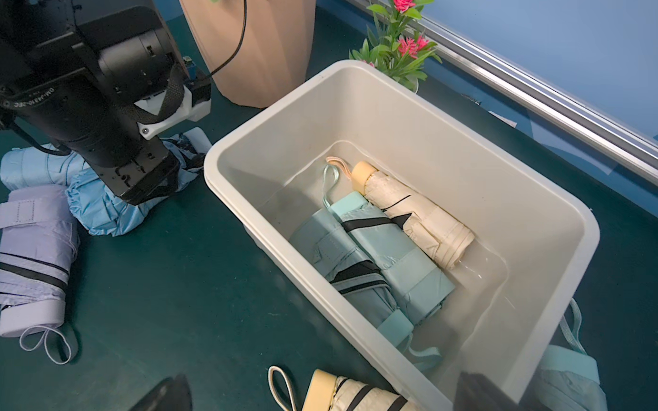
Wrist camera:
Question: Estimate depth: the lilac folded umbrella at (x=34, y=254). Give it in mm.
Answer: 343

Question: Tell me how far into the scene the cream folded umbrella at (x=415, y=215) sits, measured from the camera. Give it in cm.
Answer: 38.2

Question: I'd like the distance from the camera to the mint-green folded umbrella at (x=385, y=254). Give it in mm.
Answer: 364

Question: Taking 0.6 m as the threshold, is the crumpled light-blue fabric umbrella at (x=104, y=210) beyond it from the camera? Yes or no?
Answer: no

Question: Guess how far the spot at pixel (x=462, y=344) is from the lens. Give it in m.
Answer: 0.336

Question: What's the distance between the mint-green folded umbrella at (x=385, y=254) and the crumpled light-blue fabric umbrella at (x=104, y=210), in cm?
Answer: 32.9

